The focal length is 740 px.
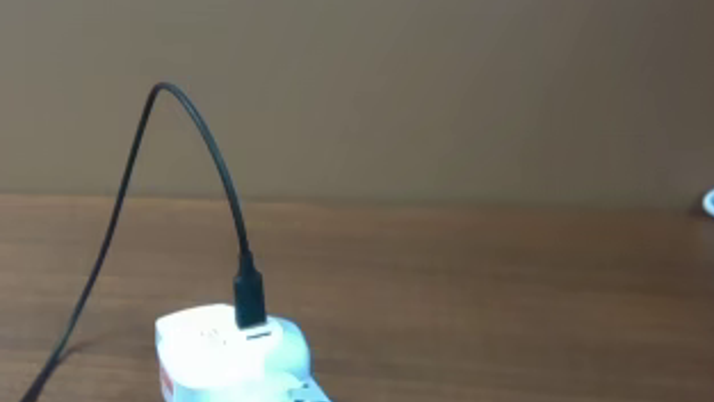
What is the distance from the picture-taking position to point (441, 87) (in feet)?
2.032

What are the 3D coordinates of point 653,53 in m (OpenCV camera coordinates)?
(0.222, -0.112, 0.619)

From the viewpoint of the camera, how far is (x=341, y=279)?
0.522m

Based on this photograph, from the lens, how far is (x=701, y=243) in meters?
0.612

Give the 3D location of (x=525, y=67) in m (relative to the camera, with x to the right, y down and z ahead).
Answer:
(0.128, -0.104, 0.617)

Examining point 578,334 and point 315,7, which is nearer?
point 578,334

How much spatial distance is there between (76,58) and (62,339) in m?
0.263

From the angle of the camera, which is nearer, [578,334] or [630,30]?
[578,334]

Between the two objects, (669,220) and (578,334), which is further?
(669,220)

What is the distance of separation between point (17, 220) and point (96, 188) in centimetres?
8.3

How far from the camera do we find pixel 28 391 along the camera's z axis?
1.253 ft

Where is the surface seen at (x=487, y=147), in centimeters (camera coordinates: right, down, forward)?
(10.3, -4.3, 64.2)

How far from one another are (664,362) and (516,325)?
0.083m

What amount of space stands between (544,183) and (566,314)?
17.9 cm

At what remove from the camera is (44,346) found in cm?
42.1

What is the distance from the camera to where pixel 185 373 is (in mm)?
326

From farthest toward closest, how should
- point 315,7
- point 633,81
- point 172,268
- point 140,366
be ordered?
1. point 633,81
2. point 315,7
3. point 172,268
4. point 140,366

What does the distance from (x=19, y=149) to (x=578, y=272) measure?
0.464 metres

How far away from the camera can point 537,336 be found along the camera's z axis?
1.556ft

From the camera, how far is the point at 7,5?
1.859 ft

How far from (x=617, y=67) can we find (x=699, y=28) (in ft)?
0.201

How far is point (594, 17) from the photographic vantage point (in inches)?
23.80

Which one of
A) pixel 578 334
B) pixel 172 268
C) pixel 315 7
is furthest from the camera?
pixel 315 7
